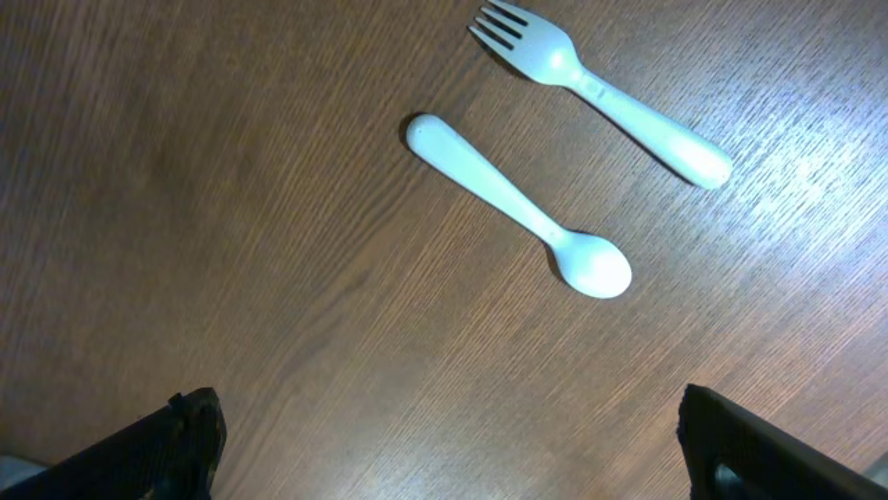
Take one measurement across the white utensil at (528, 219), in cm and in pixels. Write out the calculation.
Actual size ≈ 15.6 cm
Edges: (406, 131), (624, 288)
Size in the image = √((624 - 406)² + (288 - 131)²) = 269 px
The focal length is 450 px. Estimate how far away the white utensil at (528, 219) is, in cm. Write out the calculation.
Depth = focal length · actual size / size in the image = 450 · 15.6 / 269 = 26.1 cm
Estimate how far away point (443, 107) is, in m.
0.24
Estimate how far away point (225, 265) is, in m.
0.27
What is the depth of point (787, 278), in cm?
27.0
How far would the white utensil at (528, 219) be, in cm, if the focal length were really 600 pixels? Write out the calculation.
Depth = focal length · actual size / size in the image = 600 · 15.6 / 269 = 34.8 cm
